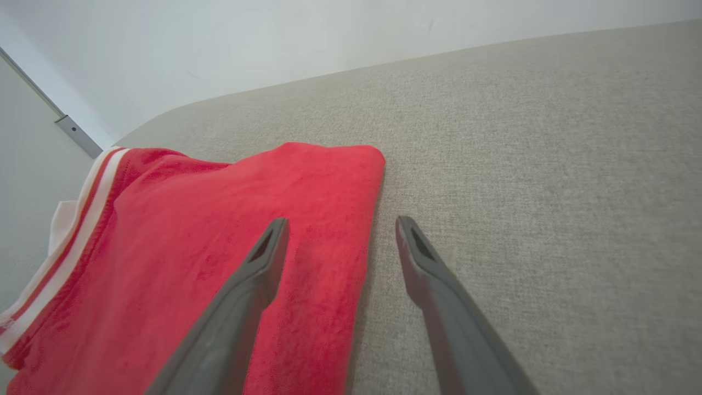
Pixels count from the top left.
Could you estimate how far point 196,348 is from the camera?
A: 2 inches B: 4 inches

A: 2 inches

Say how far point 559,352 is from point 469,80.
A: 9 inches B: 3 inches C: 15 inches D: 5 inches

A: 9 inches

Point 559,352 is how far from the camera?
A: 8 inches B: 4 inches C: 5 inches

B: 4 inches

